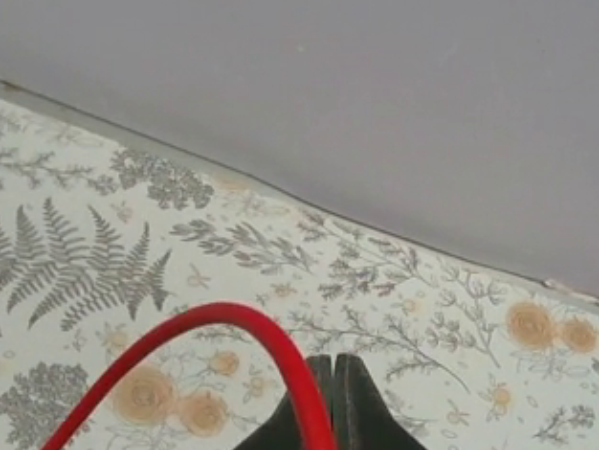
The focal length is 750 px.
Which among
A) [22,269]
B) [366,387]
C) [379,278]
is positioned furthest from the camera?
[379,278]

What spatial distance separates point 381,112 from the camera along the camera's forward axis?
51.5cm

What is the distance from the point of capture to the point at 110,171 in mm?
578

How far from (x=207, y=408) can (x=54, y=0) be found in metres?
0.298

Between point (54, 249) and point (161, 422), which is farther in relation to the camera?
point (54, 249)

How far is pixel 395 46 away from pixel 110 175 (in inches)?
9.41

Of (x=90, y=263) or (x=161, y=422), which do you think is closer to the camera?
(x=161, y=422)

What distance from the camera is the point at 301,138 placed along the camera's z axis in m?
0.563

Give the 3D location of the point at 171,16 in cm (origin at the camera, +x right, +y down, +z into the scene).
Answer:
(-8.4, -13.7, 51.1)

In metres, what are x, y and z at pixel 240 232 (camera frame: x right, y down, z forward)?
(-0.044, 0.006, 0.568)

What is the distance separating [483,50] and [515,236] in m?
0.176

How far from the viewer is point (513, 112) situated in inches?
18.75

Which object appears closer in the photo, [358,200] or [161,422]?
[161,422]

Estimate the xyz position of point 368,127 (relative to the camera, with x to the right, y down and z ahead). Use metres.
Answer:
(0.049, -0.068, 0.531)

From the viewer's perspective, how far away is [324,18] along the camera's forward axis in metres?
0.469

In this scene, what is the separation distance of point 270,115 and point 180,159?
9.4 cm

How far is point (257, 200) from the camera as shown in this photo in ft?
1.922

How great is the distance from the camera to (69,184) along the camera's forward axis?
0.566 metres

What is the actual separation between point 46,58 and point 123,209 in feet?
0.431

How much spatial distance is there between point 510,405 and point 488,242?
12.9cm

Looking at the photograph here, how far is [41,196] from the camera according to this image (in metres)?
0.557

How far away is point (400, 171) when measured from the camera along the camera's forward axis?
0.556 m

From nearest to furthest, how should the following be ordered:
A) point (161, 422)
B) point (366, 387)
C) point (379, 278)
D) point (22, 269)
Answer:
1. point (366, 387)
2. point (161, 422)
3. point (22, 269)
4. point (379, 278)
